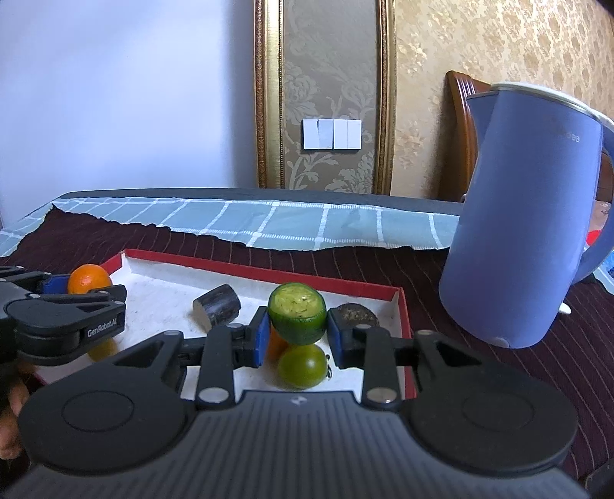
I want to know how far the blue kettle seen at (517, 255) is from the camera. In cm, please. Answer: around 18.6 centimetres
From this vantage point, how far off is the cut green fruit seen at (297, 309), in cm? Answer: around 13.3 centimetres
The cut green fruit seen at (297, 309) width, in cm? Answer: around 2.8 centimetres
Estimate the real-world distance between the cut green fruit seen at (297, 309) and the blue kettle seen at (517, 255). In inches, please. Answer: around 7.4 inches
